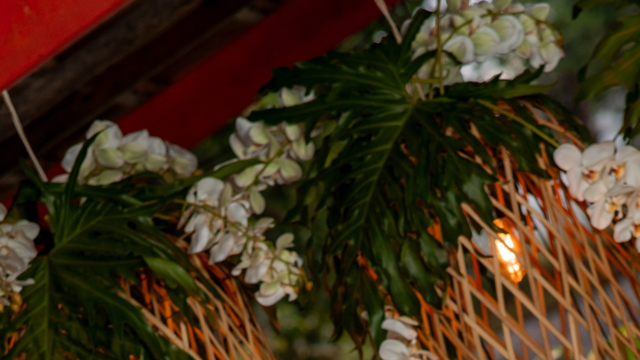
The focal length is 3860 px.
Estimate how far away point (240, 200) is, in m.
5.855
